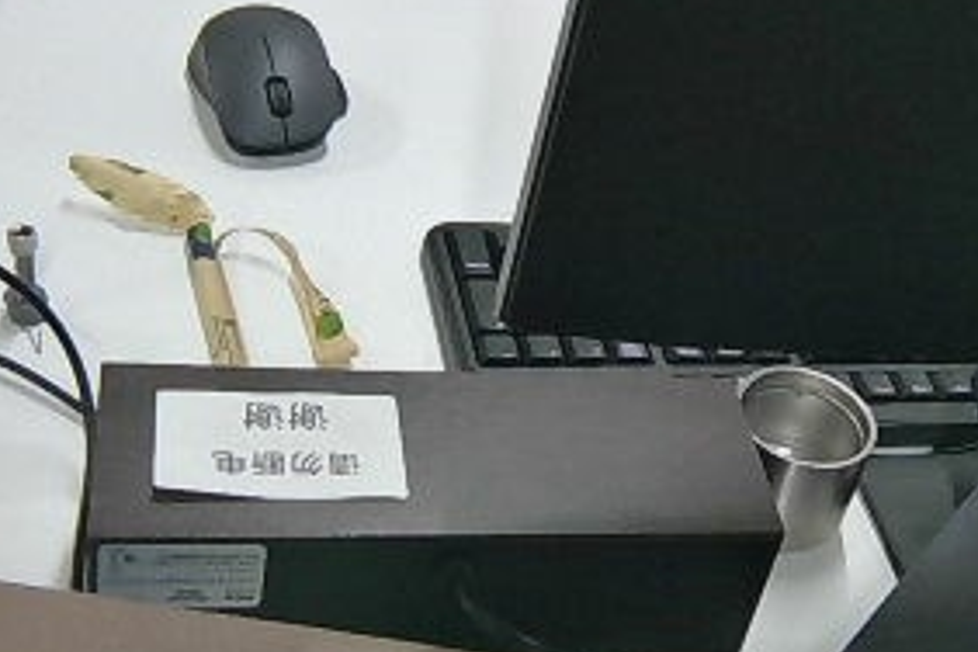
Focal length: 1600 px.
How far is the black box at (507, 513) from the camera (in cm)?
52.2
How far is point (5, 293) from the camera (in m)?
0.654
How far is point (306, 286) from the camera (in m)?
0.692
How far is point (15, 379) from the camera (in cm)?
62.1
